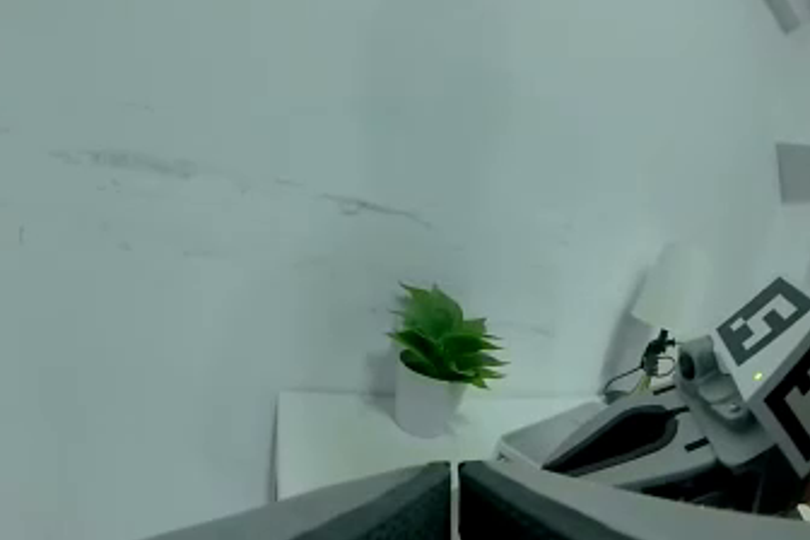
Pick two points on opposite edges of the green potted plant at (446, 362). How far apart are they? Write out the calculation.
Physical size ≈ 17.9 cm
Endpoints: (441, 289), (451, 417)
Size in the image = √((451 - 441)² + (417 - 289)²) = 128 px
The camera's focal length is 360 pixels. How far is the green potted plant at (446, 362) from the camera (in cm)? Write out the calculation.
Depth = focal length · physical size / size in the image = 360 · 17.9 / 128 = 50.3 cm
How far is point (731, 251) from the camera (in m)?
0.952
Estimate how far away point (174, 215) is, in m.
0.405
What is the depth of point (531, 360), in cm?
70.1
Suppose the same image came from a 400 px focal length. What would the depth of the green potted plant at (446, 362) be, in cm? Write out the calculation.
Depth = focal length · physical size / size in the image = 400 · 17.9 / 128 = 55.9 cm
